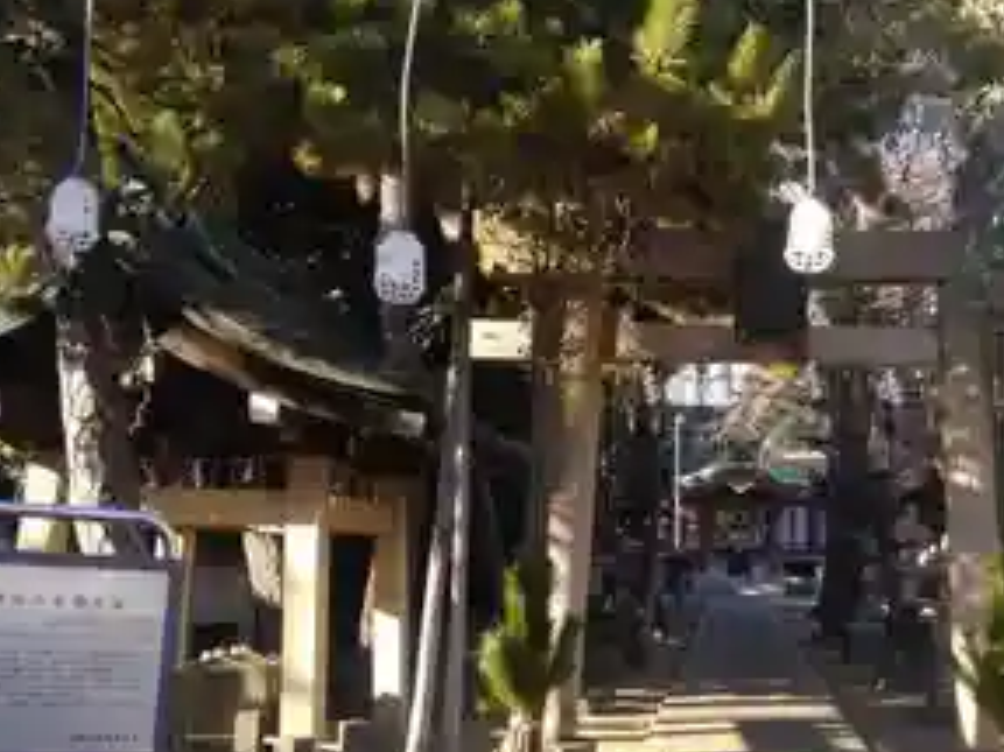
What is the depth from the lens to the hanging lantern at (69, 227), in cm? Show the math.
Edge pixels: (72, 175), (72, 266)
Actual span across the line of sight ≈ 37.2 cm
Span in pixels = 266 - 175 = 91 px
Focal length ≈ 1700 px
Distance = focal length × actual span / span in pixels = 1700 × 37.2 / 91 = 694.9 cm
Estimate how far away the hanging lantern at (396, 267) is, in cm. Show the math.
Edge pixels: (399, 228), (399, 306)
Actual span across the line of sight ≈ 36.5 cm
Span in pixels = 306 - 228 = 78 px
Distance = focal length × actual span / span in pixels = 1700 × 36.5 / 78 = 795.5 cm
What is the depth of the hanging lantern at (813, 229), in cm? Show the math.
Edge pixels: (812, 195), (802, 275)
Actual span across the line of sight ≈ 38.0 cm
Span in pixels = √((812 - 802)² + (275 - 195)²) = 81 px
Distance = focal length × actual span / span in pixels = 1700 × 38.0 / 81 = 797.5 cm
